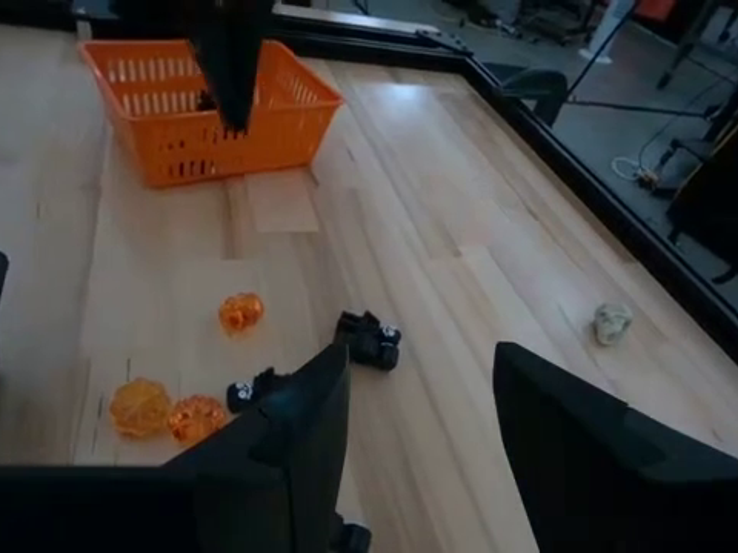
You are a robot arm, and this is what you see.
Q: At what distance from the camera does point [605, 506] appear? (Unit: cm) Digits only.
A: 6.4
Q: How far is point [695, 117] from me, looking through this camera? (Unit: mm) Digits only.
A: 3328
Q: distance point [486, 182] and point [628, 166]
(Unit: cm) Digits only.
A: 261.3
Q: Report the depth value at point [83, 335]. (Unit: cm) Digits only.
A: 23.9
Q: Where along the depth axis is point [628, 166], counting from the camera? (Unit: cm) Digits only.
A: 265.9
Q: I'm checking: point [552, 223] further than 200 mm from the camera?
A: Yes.
